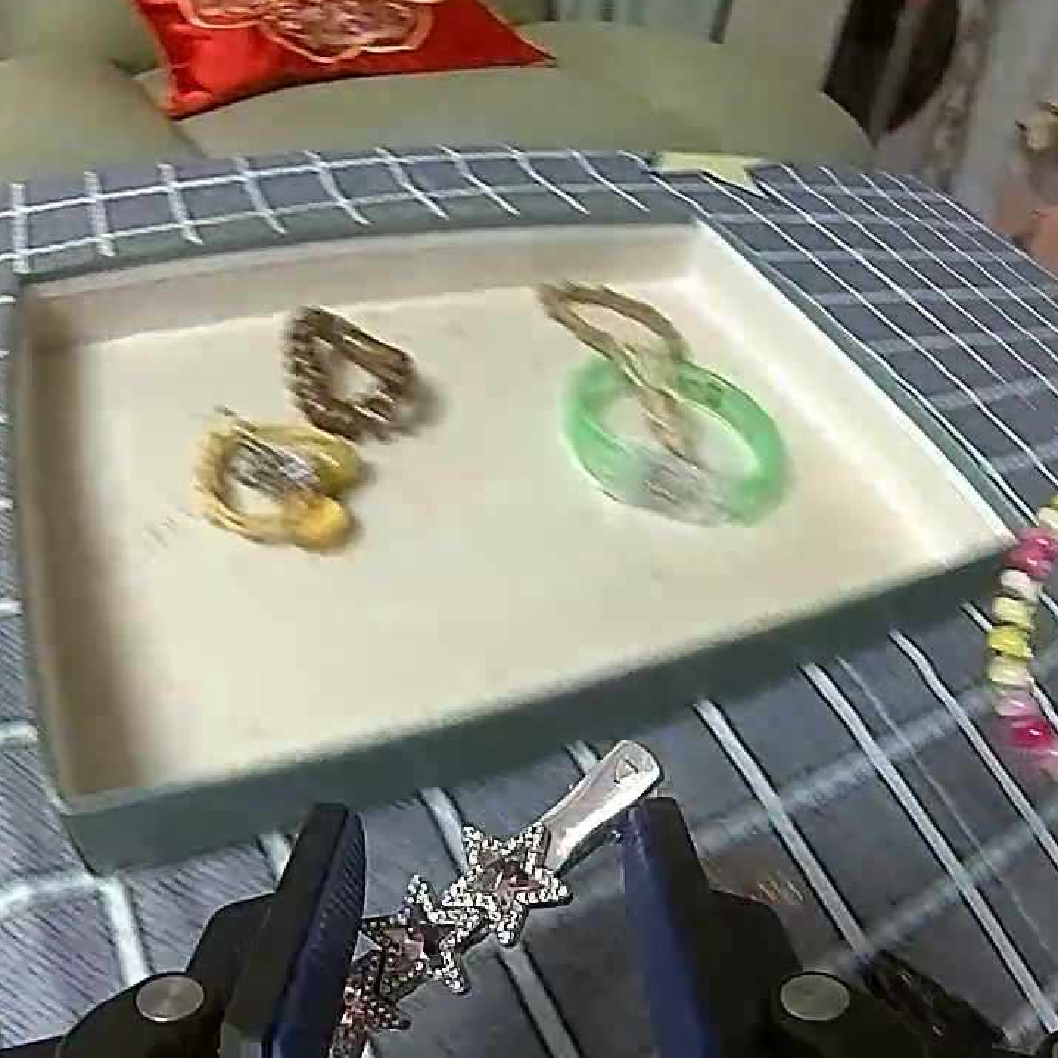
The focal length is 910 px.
What's the depth to the heart charm at (x=267, y=479), in centimetres?

25.7 cm

Check whether the width of the heart charm at (x=267, y=479) is under 6 cm.

yes

Given the cream tray and the silver star hair clip, return the one closer to the camera.

the silver star hair clip

